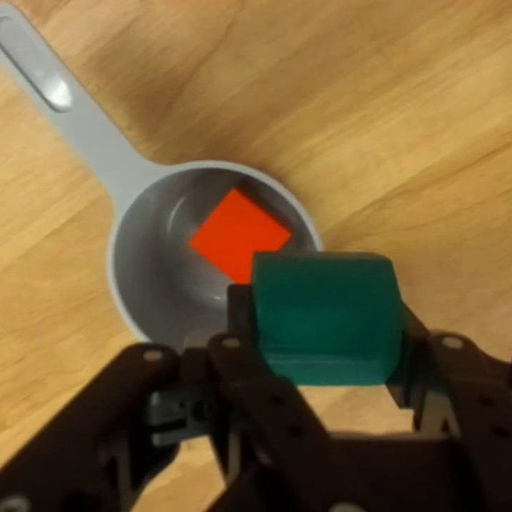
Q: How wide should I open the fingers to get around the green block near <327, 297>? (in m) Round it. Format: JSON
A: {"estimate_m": 0.04}
